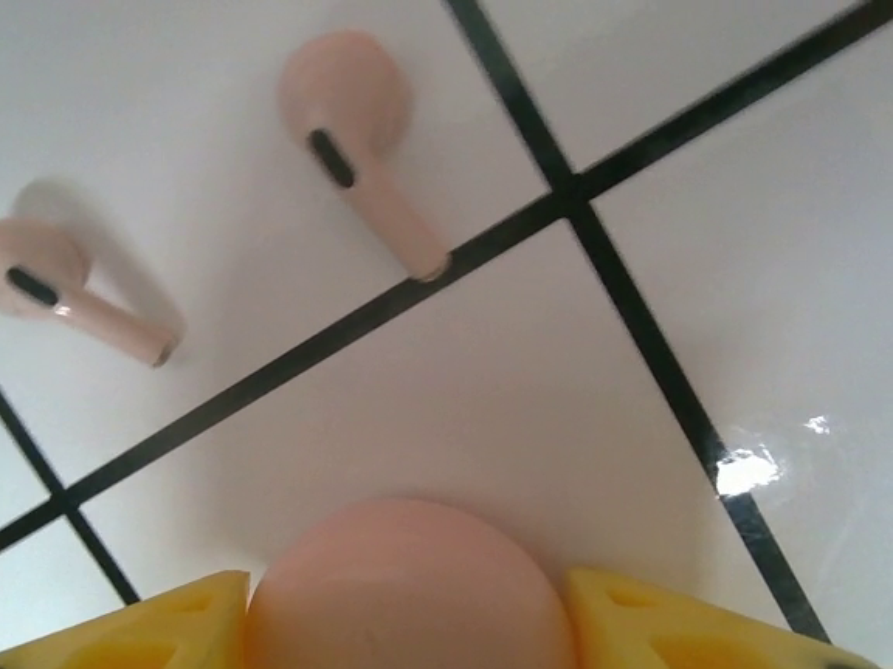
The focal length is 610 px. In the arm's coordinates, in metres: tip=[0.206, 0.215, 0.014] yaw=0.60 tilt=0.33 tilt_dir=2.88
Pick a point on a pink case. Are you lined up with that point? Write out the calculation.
Pink case: pixel (413, 620)
Going straight down, the gripper lands at: (410, 603)
Offset right in the image ≈ 0.004 m
Offset up in the image ≈ 0.007 m (as if seen from straight overhead; perspective puts the point's pixel below the landing spot)
Image right, in the arm's axes = (cos(yaw), sin(yaw)) = (cos(0.60), sin(0.60)) = (0.825, 0.565)
Image up, in the arm's axes = (-sin(yaw), cos(yaw)) = (-0.565, 0.825)
Move = offset right × image right + offset up × image up = 0.004 × (0.825, 0.565) + 0.007 × (-0.565, 0.825) = (-0.001, 0.008) m
New position = tip + move = (0.206, 0.215) + (-0.001, 0.008) = (0.205, 0.223) m
Length of the move = √((-0.001)² + 0.008²) = 0.008 m
Lined up (within 0.02 m)? 0.008 < 0.02, so yes
